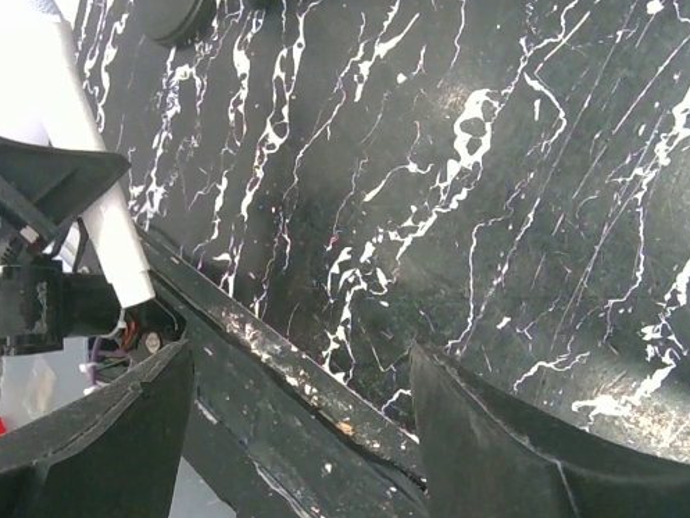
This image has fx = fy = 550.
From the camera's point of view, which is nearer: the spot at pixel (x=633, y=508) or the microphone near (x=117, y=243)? the spot at pixel (x=633, y=508)
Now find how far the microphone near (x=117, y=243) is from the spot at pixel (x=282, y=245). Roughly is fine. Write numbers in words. twelve centimetres
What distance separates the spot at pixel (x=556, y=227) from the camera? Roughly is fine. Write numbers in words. twenty-nine centimetres
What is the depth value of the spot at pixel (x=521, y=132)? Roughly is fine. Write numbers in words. thirty centimetres
